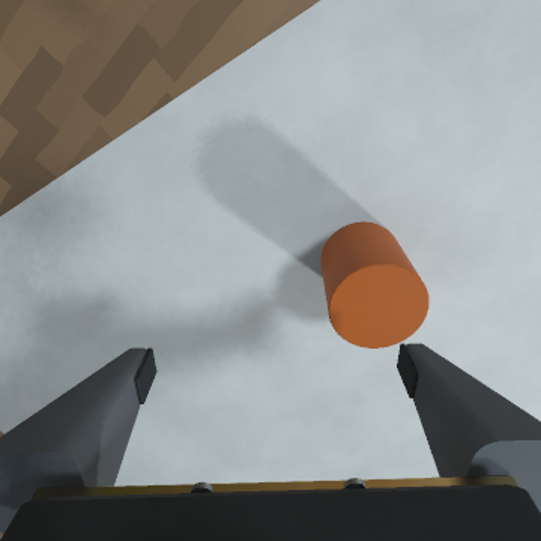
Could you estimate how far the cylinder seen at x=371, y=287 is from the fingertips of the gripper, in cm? approx 6.8 cm
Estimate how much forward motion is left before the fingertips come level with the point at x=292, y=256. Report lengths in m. Roughly 0.110 m.
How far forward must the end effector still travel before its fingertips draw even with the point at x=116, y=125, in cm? Something like 11.4 cm.
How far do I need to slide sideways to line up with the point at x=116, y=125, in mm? Should be 86 mm left.
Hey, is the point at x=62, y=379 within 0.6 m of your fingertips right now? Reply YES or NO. YES
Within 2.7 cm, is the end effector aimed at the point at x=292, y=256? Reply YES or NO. YES
